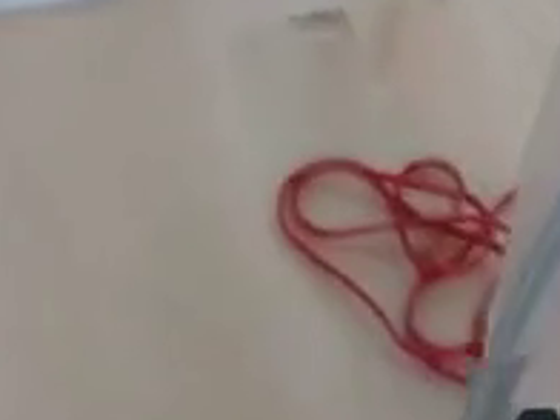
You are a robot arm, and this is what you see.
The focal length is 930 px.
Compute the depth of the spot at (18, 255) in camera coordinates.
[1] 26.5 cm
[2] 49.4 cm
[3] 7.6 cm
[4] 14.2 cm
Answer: 1
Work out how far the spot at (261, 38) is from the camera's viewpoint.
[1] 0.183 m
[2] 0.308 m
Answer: 2
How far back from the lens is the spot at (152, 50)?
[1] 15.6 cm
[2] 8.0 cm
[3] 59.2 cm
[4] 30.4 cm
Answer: 4
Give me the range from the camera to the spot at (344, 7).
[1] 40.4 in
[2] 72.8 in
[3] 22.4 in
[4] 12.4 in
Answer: 4
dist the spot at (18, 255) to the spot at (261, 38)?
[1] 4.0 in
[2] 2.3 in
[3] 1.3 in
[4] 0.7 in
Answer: 1
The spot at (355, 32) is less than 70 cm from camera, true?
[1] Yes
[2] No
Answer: 1
